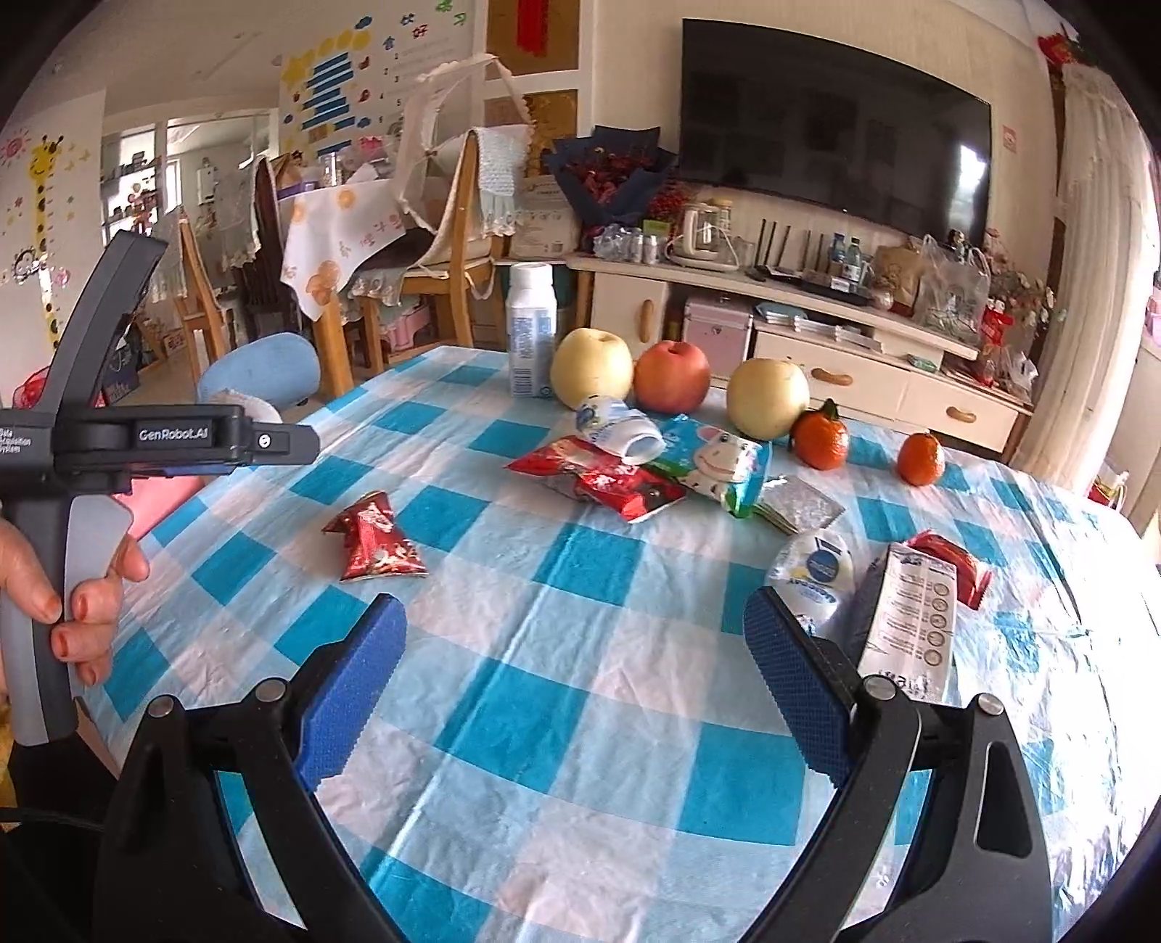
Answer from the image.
In the frame, is the white bottle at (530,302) to the right or to the left of the box at (719,322)?
[A] left
[B] right
-> A
Along the camera's depth axis, is the box at (719,322) farther or closer than the white bottle?
[A] farther
[B] closer
-> A
Estimate the width of the white bottle: is it above 1 inch?
[A] Yes
[B] No
-> A
If the apple at (671,378) marks the destination, how far should the white bottle at (530,302) travel left/right, up/down and forward/back as the camera sees it?
[A] right: 5.2 inches, then up: 2.9 inches, then forward: 0.1 inches
[B] left: 5.2 inches, then down: 2.9 inches, then forward: 0.1 inches
[C] right: 5.2 inches, then down: 2.9 inches, then forward: 0.1 inches
[D] left: 5.2 inches, then up: 2.9 inches, then forward: 0.1 inches
-> C
